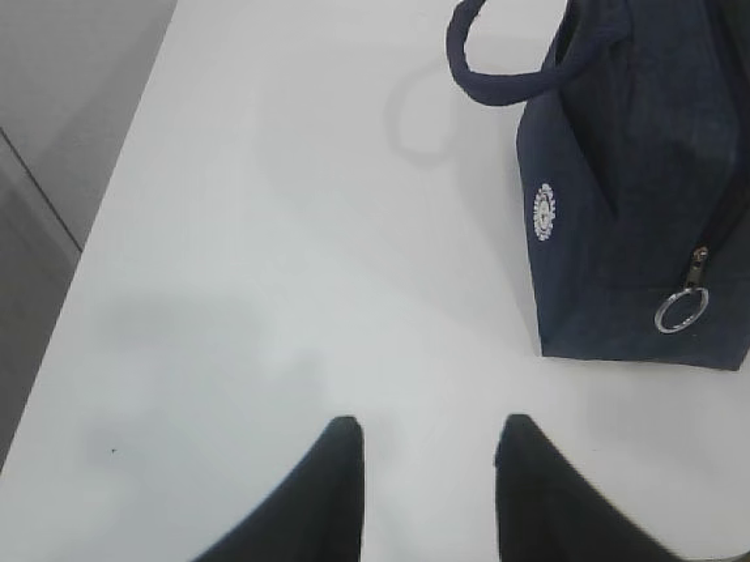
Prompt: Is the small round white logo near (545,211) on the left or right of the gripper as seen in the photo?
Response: right

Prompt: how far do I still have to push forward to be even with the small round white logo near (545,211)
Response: about 11.2 in

